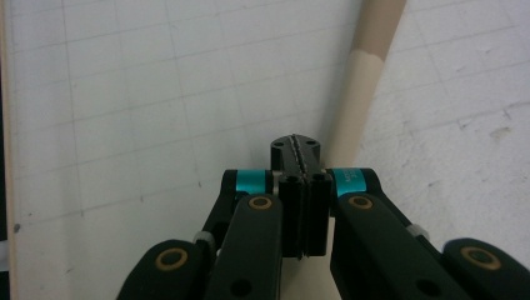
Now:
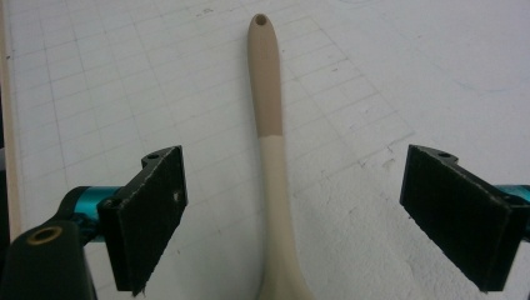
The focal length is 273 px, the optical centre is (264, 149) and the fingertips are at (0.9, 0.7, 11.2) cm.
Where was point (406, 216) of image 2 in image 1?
[503, 208]
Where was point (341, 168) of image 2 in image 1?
[433, 124]
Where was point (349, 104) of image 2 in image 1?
[465, 36]
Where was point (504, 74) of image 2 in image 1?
out of view
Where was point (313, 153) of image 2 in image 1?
[398, 94]
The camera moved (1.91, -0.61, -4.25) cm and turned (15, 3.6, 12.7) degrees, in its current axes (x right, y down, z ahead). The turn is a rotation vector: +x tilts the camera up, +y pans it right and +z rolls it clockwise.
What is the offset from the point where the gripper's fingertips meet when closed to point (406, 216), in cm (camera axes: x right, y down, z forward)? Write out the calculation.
Match in image 1: (503, 208)
Lens distortion: small
Corrected for the turn = (503, 208) rotated by (-15, -3.6, -12.7) degrees = (504, 227)
Disparity in x = 504 − 406 = 98 px
Pixels from centre = 504 − 264 = 240 px
Depth = (focal length × move right − pixels from centre × move ahead) / disparity = (273 × 1.91 − 240 × (-4.25)) / 98 = (521.43 − (-1020)) / 98 = 1541.43 / 98 = 15.7 cm
Right of the camera = (x − centre x) × depth / focal length = (406 − 264) × 15.7 / 273 = 8.2 cm
Down from the camera = (y − centre y) × depth / focal length = (216 − 149) × 15.7 / 273 = 3.9 cm
Offset = (right, down, depth) − fingertips = (8.2, 3.9, 15.7) − (0.9, 0.7, 11.2) = (7.3, 3.2, 4.5) cm
Between the fingers? no
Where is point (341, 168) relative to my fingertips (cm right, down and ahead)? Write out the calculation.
Match in image 1: (433, 124)
Lens distortion: small
Corrected for the turn = (433, 124) rotated by (-15, -3.6, -12.7) degrees = (408, 162)
Disparity in x = 408 − 341 = 67 px
Pixels from centre = 408 − 264 = 144 px
Depth = (focal length × move right − pixels from centre × move ahead) / disparity = (273 × 1.91 − 144 × (-4.25)) / 67 = (521.43 − (-612)) / 67 = 1133.43 / 67 = 16.9 cm
Right of the camera = (x − centre x) × depth / focal length = (341 − 264) × 16.9 / 273 = 4.8 cm
Down from the camera = (y − centre y) × depth / focal length = (168 − 149) × 16.9 / 273 = 1.2 cm
Offset = (right, down, depth) − fingertips = (4.8, 1.2, 16.9) − (0.9, 0.7, 11.2) = (3.9, 0.5, 5.7) cm
Between the fingers? no
